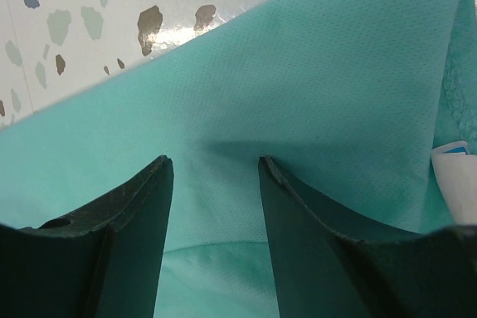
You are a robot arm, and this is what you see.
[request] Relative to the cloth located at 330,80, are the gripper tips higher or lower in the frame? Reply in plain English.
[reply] The gripper tips are lower in the frame.
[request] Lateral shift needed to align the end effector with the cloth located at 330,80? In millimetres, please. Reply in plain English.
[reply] The left/right displacement of the cloth located at 330,80 relative to the tool tip is 44 millimetres right.
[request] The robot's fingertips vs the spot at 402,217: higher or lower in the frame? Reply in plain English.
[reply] In the frame, the robot's fingertips appear higher than the spot at 402,217.
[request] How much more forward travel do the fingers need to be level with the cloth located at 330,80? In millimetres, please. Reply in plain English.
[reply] The forward offset of the cloth located at 330,80 from the gripper's fingertips along the approach axis is 10 millimetres.
